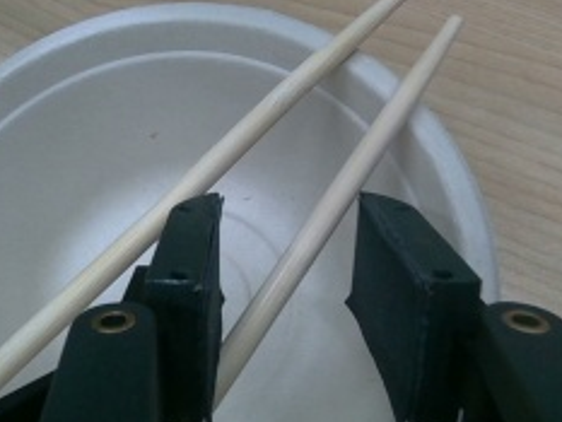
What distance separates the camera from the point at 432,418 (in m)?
0.08

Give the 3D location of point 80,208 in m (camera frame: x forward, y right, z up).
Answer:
(0.150, -0.059, 0.001)

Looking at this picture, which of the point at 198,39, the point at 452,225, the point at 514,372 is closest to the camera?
the point at 514,372

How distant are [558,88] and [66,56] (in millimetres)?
151

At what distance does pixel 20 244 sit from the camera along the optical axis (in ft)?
0.45

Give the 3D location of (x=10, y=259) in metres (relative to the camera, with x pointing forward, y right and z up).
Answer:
(0.137, -0.073, -0.013)

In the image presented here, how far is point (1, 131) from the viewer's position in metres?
0.13

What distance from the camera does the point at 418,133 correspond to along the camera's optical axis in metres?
0.11

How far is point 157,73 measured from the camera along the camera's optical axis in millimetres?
139

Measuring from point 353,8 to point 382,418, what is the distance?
0.14m

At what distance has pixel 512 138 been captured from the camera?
16.7 cm

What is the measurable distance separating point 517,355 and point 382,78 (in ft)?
0.23

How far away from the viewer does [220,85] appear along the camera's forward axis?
0.14 m

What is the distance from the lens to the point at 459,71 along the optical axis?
17.8 cm

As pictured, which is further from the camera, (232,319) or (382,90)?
(232,319)

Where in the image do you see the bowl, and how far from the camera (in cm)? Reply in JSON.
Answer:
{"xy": [34, 213], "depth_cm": 14.1}

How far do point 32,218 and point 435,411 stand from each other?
114mm

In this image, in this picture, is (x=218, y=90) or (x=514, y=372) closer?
(x=514, y=372)
